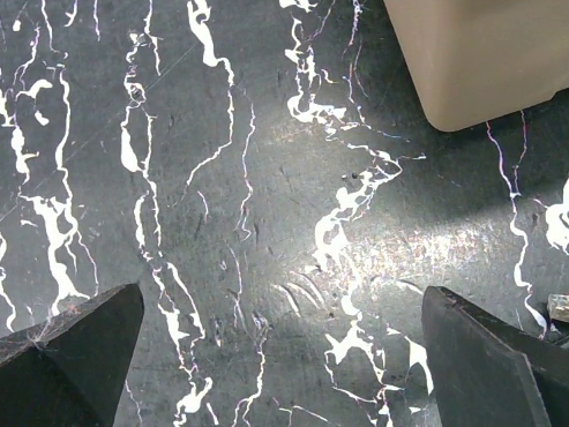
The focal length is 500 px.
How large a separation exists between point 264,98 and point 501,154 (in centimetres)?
12.4

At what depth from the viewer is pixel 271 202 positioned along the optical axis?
0.26m

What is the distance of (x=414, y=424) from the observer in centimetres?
22.2

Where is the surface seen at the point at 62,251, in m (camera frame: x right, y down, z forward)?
(-0.124, 0.021, 0.283)

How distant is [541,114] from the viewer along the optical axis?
0.24 m

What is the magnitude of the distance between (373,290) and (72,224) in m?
0.17

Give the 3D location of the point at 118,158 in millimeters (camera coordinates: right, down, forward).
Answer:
(-93, -31, 287)

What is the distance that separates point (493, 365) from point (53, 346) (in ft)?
0.28

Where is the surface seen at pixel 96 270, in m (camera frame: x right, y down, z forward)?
(-0.103, 0.031, 0.276)

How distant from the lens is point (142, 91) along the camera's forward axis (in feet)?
0.96

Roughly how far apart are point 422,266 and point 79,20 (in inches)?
9.87

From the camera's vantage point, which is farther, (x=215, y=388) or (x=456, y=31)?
(x=215, y=388)

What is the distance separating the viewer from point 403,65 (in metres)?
0.26

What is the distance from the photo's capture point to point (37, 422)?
3.58 inches

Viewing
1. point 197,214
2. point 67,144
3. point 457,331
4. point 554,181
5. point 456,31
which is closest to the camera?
point 457,331

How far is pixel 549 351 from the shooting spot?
8.9 cm

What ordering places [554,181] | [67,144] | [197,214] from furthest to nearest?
1. [67,144]
2. [197,214]
3. [554,181]

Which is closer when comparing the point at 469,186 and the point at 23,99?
the point at 469,186

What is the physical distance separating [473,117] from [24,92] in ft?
0.85

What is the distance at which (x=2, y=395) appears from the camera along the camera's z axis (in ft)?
0.27

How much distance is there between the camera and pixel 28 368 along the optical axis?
0.09 metres

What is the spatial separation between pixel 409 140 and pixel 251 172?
0.08m
